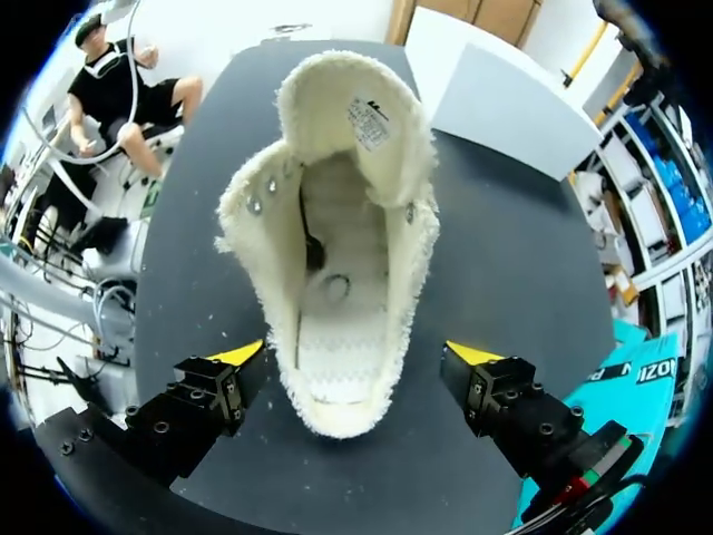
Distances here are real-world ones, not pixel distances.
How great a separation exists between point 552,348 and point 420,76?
1.500 ft

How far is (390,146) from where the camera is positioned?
0.109 meters

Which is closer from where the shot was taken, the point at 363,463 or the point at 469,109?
the point at 363,463

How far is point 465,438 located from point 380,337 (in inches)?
5.03

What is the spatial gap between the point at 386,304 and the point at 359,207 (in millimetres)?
86

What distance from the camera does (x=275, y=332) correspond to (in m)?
0.115

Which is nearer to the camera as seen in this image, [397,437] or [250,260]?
[250,260]

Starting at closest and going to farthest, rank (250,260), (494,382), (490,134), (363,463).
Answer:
(494,382), (250,260), (363,463), (490,134)

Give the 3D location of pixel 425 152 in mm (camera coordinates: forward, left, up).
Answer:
(93, -30, 49)

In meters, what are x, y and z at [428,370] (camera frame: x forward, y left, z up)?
(0.169, -0.057, -0.084)

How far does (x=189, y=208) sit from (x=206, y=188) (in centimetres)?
2.7

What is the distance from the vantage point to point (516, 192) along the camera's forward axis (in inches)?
10.18

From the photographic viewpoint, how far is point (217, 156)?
214 mm

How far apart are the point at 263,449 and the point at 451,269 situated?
22.2 centimetres

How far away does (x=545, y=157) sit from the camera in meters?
0.266

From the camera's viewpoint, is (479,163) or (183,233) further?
(479,163)

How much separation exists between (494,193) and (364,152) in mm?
207

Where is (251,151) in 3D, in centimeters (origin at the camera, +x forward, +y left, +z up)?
(22.2, 11.7, 12.6)

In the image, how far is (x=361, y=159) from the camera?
0.447 ft

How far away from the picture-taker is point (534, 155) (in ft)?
0.887

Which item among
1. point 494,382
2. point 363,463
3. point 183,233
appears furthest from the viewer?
point 183,233

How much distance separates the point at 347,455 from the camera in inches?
5.37

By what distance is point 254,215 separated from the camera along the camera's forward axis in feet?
0.339
